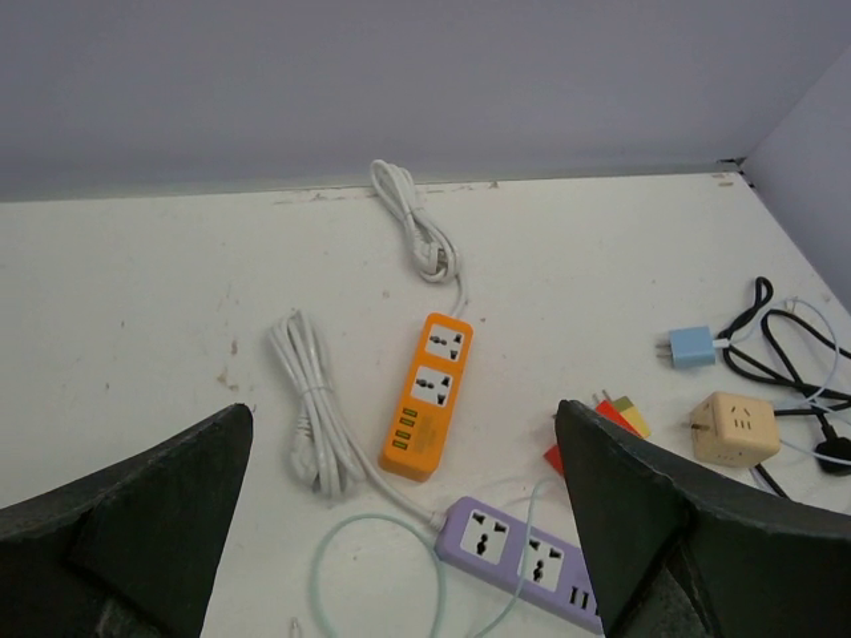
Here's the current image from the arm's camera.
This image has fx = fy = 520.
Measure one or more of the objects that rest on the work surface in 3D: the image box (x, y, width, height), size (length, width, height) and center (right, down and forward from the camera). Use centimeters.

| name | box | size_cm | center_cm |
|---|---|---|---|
| blue charger | [666, 326, 51, 44] | [4.2, 4.0, 4.1] | [29.3, 3.4, 57.4] |

